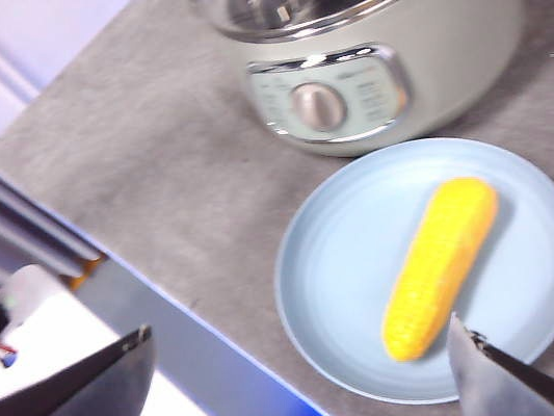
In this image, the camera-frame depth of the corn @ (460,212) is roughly two hundred ninety-eight millimetres.
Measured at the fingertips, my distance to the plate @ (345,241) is two hundred thirty-five millimetres.
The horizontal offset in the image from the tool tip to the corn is one hundred millimetres right.
